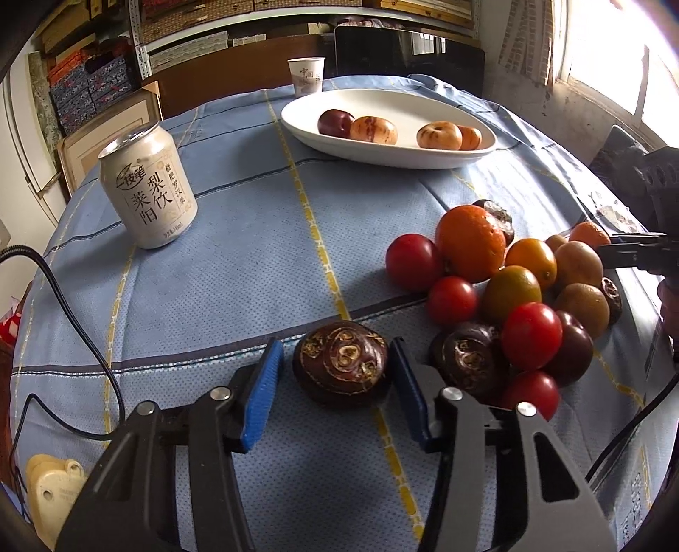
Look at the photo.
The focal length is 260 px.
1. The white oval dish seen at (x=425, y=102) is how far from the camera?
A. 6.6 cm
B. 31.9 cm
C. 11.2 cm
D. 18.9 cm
B.
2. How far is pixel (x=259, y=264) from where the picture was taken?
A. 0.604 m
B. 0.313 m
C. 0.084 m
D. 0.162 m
D.
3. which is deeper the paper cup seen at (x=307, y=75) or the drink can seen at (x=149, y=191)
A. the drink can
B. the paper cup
B.
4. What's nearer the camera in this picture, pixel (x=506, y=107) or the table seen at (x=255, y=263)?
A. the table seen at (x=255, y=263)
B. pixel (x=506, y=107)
A.
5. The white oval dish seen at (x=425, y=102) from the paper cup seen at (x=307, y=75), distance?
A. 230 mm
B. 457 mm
A.
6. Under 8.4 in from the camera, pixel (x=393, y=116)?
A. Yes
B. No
B.
